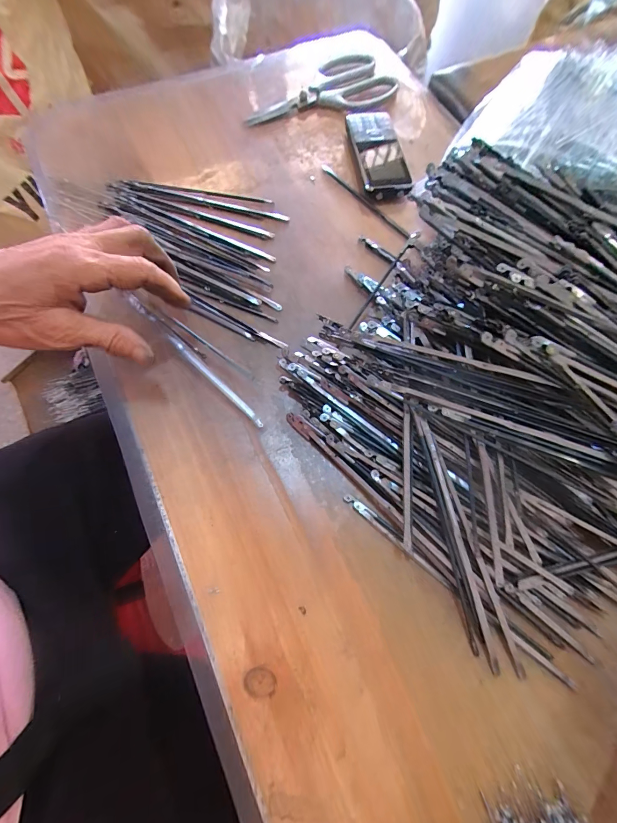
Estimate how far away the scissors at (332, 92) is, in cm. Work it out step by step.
Opposite edges: (254, 113), (397, 92)
Physical span parallel to the image plane ≈ 17.6 cm
Span in the image = √((397 - 254)² + (113 - 92)²) = 145 px
Focal length ≈ 330 px
Depth = focal length · physical span / span in the image = 330 · 17.6 / 145 = 40.1 cm
